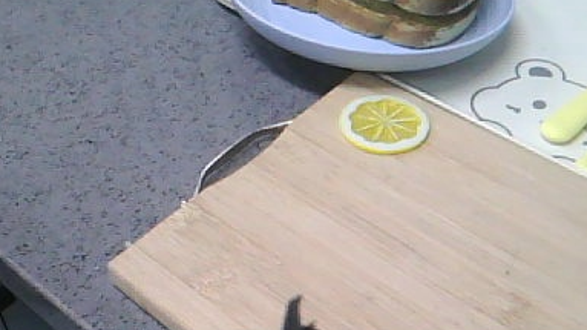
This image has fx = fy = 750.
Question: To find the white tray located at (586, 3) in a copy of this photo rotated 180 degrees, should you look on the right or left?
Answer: Left.

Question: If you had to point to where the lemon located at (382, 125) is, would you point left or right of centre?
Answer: Right.

